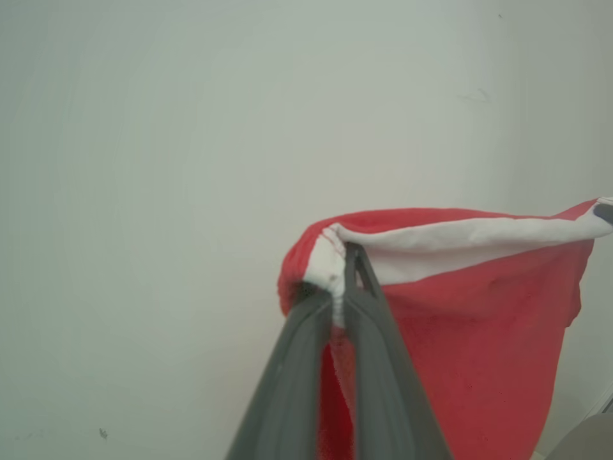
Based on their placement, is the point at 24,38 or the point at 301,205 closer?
the point at 24,38

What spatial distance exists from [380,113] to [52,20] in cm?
29.2

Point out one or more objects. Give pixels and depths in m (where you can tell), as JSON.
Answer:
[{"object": "red garment", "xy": [487, 332]}, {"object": "white-banded hem", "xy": [468, 240]}, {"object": "pale wall", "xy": [117, 160], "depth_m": 0.250}]

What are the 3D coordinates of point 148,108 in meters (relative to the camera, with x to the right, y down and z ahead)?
(-0.125, -0.096, 0.261)

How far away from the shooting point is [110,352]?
23.6cm

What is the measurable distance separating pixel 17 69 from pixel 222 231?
0.175m

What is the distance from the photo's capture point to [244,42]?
28.5 cm

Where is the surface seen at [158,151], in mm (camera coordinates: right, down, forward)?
(-120, -64, 267)

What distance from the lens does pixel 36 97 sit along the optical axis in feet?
0.708

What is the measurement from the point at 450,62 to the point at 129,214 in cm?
39.6

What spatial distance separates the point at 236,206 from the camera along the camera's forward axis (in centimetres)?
29.7

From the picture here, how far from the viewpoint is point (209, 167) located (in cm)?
28.6

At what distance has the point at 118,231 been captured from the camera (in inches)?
9.36

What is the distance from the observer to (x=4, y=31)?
0.694ft

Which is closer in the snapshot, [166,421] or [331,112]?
[166,421]

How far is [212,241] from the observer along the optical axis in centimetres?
27.8

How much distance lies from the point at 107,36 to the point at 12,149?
10.4 centimetres

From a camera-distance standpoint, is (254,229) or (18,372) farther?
(254,229)
